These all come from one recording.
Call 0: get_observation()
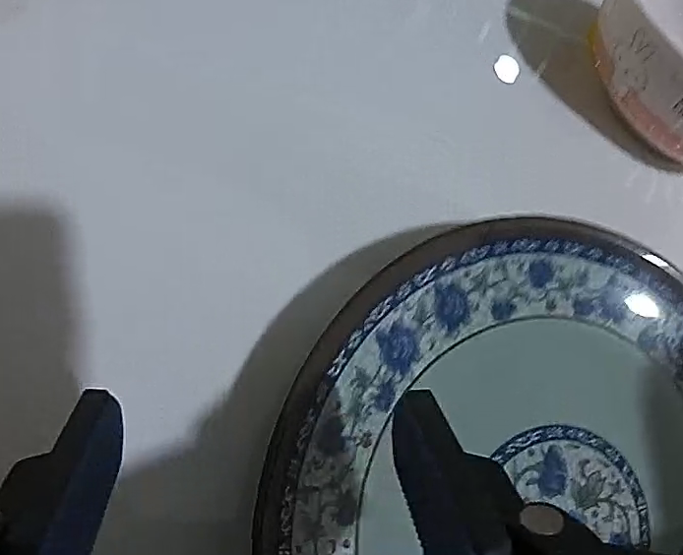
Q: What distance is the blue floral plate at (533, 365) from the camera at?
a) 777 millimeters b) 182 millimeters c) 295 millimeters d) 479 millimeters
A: b)
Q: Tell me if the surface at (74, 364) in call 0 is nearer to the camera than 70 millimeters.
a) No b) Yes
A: a)
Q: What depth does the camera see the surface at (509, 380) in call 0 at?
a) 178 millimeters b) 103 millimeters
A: a)
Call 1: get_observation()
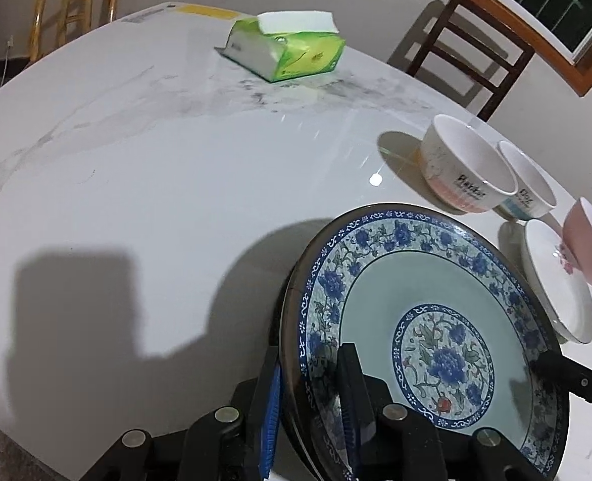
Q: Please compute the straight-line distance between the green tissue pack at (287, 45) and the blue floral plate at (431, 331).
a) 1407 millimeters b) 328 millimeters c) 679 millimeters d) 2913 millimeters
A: b)
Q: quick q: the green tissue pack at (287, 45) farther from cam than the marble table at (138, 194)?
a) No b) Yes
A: b)
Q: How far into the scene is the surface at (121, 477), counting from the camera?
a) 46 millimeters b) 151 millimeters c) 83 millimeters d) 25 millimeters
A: a)
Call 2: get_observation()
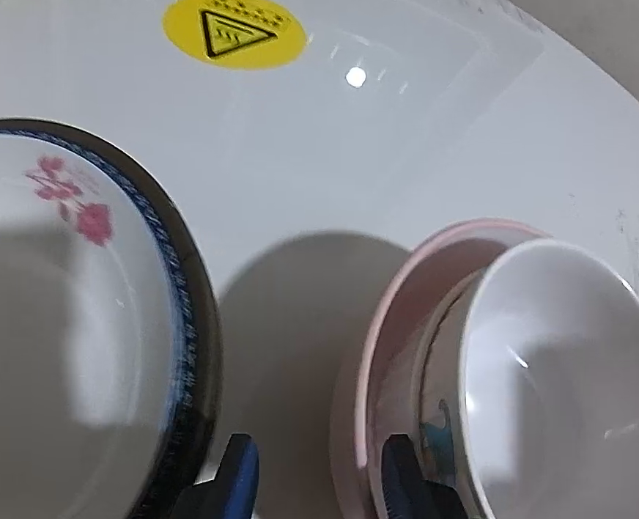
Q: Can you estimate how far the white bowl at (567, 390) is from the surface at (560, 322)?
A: 30 millimeters.
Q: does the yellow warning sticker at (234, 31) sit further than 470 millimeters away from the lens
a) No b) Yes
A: a)
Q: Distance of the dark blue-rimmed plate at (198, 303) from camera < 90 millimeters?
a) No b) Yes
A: a)
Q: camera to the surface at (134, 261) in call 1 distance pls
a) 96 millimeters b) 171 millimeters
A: b)
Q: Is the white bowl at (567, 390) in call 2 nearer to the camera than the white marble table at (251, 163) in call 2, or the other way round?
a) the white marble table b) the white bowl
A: b)
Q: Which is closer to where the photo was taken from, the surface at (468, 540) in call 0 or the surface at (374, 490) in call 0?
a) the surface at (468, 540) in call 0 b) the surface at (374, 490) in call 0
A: a)
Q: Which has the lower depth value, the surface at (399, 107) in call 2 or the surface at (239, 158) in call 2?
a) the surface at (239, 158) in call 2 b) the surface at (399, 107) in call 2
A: a)
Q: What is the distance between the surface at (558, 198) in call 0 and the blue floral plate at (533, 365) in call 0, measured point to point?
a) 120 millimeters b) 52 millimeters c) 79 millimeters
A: c)
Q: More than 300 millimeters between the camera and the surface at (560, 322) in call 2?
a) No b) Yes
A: a)
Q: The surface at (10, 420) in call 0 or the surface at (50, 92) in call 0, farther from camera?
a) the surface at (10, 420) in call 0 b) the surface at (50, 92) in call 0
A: b)
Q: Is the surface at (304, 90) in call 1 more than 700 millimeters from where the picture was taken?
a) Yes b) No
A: b)
